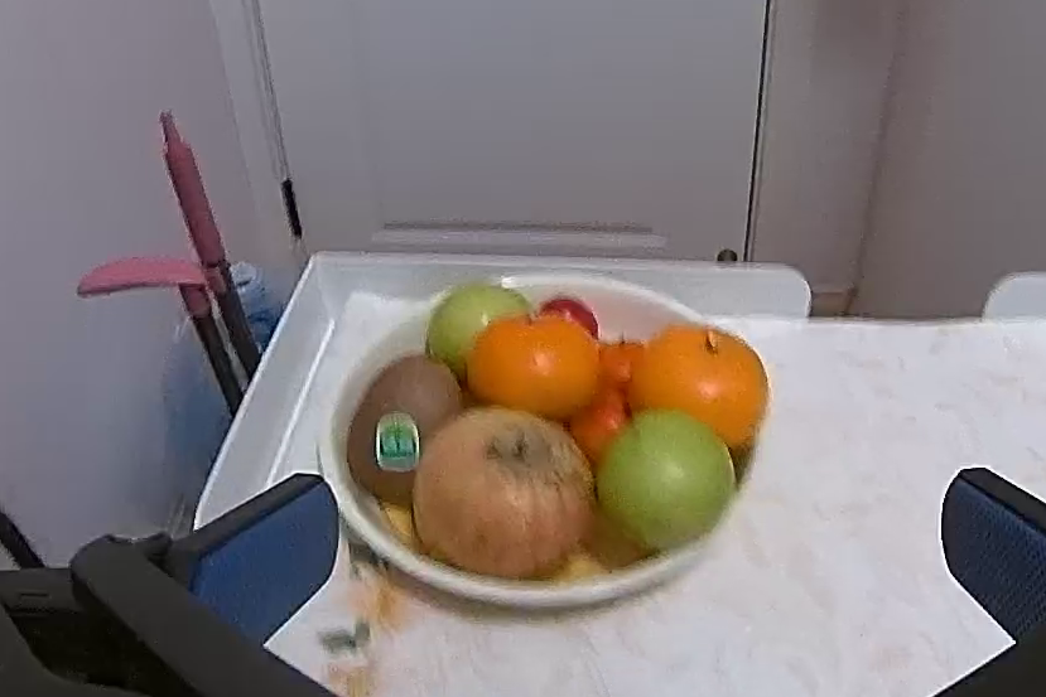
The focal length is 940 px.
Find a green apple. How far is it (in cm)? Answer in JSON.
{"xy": [669, 477], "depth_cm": 33.6}
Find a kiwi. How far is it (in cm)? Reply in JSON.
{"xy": [417, 392], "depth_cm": 38.5}
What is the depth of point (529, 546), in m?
0.329
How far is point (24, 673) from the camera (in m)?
0.061
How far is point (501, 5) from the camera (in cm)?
129.8
